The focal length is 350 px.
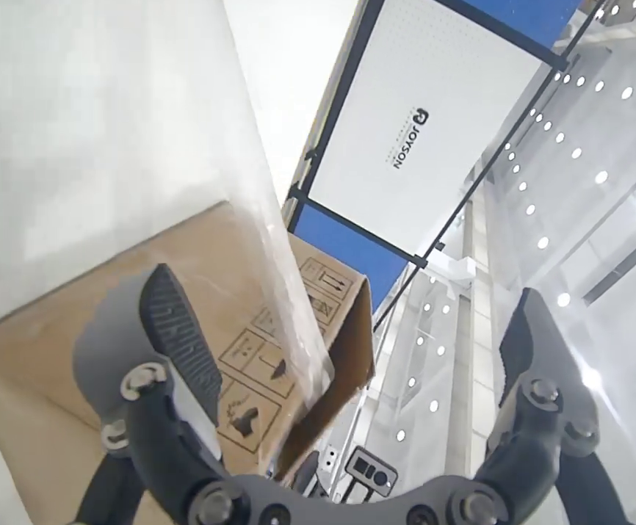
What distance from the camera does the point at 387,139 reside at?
2.310m

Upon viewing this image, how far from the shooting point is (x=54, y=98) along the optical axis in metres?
0.161

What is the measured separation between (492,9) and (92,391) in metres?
2.390

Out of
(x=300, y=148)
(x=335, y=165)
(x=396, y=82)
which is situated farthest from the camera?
(x=335, y=165)

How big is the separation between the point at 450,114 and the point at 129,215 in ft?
7.384

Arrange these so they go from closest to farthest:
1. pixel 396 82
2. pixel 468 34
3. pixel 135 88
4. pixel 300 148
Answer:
pixel 135 88 < pixel 300 148 < pixel 468 34 < pixel 396 82

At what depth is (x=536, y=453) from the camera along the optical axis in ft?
0.208

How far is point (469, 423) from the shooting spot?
6.652 m

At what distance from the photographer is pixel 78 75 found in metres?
0.165

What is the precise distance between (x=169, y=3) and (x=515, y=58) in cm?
224.8

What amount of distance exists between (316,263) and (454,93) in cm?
213.5

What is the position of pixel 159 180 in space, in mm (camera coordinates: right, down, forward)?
(-111, -57, 256)

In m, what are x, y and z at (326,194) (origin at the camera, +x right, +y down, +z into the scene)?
(0.070, -0.516, 2.677)

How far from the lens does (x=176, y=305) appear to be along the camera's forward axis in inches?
4.29

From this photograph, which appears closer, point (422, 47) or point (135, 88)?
point (135, 88)

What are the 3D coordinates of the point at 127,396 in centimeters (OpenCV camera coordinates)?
(-4.2, 3.0, 7.9)

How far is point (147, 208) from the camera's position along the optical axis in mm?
260

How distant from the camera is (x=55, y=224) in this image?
19.6 cm

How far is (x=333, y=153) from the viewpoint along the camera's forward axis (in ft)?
8.218

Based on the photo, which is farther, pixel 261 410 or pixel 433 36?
pixel 433 36

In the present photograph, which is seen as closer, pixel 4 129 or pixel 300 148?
pixel 4 129

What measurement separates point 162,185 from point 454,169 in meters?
2.289

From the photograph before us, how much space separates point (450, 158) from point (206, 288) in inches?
89.70
